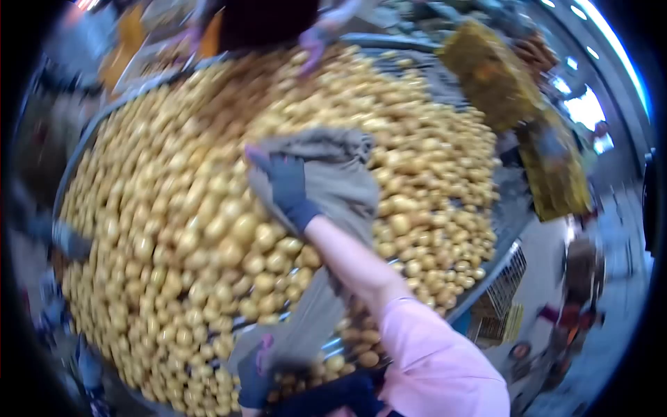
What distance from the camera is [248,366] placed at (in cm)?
26.2

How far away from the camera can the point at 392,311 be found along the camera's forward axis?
243 millimetres

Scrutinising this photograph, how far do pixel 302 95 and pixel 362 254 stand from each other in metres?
0.422

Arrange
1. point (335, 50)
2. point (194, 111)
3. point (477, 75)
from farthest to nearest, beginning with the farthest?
point (477, 75)
point (335, 50)
point (194, 111)

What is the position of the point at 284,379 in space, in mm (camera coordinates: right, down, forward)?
(-106, 386, 341)

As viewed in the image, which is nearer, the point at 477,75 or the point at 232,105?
the point at 232,105

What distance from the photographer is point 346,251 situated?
341mm

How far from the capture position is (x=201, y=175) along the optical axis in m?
0.386

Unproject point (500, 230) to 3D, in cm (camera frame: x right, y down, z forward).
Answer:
(67.5, 11.0, 66.7)

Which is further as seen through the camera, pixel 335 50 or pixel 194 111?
pixel 335 50

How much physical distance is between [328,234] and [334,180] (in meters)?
0.131

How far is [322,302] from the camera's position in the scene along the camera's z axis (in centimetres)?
38.4

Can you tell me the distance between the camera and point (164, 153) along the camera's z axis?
1.235ft

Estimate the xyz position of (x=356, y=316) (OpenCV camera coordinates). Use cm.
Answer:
(5.2, 25.5, 43.1)

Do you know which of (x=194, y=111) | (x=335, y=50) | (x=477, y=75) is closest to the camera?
(x=194, y=111)

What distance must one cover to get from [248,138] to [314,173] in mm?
175

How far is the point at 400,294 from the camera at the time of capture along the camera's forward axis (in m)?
0.272

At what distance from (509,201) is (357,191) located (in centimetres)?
73.9

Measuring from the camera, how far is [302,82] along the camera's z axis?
1.683 ft

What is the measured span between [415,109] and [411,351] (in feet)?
2.109

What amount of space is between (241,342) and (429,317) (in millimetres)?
366

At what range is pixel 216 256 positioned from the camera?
0.346m
